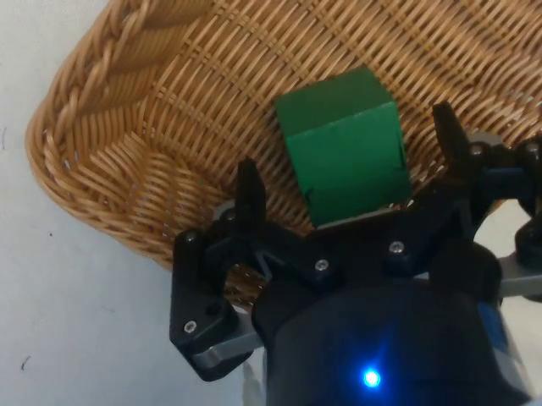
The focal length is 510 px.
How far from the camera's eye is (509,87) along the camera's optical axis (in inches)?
10.01

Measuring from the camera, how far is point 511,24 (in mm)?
252

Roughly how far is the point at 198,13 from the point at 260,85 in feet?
0.147

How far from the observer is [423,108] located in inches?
10.67

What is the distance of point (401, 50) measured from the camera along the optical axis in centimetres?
25.4

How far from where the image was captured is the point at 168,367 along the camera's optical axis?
38.1 cm

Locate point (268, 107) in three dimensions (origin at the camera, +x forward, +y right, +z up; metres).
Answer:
(0.264, -0.002, 0.053)

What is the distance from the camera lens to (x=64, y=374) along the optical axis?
37.4 centimetres

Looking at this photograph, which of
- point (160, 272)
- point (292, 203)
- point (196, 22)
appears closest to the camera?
point (196, 22)

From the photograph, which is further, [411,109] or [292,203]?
[292,203]

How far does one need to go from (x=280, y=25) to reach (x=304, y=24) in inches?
0.44

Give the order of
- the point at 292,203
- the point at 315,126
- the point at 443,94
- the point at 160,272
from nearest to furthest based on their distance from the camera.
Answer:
the point at 315,126, the point at 443,94, the point at 292,203, the point at 160,272

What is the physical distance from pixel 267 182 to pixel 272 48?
72 millimetres

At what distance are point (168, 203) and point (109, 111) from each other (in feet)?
0.172

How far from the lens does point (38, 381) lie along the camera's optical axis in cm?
37.5

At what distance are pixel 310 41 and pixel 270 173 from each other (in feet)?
0.239

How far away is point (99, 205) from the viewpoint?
23.0 cm

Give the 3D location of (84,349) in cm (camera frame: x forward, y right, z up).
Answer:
(36.3, -13.2, -9.6)

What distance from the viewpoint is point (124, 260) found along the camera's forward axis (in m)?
0.325

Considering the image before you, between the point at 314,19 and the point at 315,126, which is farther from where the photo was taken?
the point at 314,19

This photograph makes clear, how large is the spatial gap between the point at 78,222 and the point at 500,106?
24.0 cm

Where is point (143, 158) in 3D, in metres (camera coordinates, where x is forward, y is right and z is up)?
(0.263, -0.066, 0.027)

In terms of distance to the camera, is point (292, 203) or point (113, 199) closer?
point (113, 199)
